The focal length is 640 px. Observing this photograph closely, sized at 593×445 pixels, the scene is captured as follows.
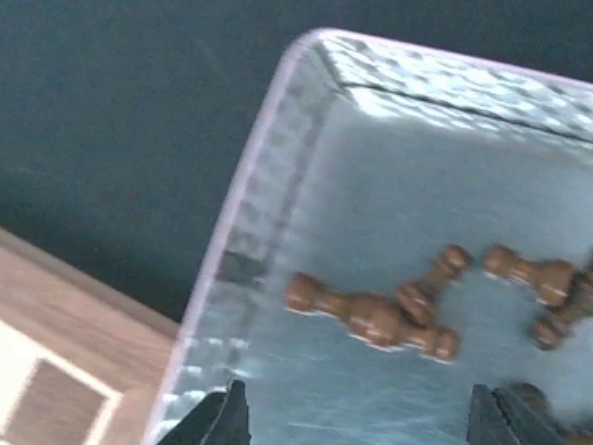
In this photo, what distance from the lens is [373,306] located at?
20.2cm

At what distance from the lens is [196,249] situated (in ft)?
0.796

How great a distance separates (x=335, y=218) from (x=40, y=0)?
6.67 inches

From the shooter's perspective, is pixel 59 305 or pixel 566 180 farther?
pixel 59 305

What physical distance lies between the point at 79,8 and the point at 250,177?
142 millimetres

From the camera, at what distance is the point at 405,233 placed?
0.719 ft

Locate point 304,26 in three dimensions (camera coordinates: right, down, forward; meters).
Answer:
(0.003, -0.076, 0.247)

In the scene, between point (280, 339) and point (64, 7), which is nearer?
point (280, 339)

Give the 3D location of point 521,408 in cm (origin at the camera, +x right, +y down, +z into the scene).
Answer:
(2.9, 2.4, 8.1)

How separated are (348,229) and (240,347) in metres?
0.056

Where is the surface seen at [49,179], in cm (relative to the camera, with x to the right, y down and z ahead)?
(-10.0, -1.8, 26.6)

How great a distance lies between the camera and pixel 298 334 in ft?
0.734

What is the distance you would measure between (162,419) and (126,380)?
0.036 m

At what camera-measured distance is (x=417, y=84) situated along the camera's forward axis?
208 mm

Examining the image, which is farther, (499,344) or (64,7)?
(64,7)

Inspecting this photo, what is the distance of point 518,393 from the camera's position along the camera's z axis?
0.196 metres

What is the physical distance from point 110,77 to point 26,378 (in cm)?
12.1

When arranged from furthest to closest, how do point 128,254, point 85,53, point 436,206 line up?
1. point 85,53
2. point 128,254
3. point 436,206

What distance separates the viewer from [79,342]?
22.3cm

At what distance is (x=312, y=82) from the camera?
0.686 ft

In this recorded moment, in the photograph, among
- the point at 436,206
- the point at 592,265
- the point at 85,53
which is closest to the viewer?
the point at 592,265

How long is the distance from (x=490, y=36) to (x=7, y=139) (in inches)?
7.92

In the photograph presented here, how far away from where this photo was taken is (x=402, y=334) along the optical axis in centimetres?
20.0
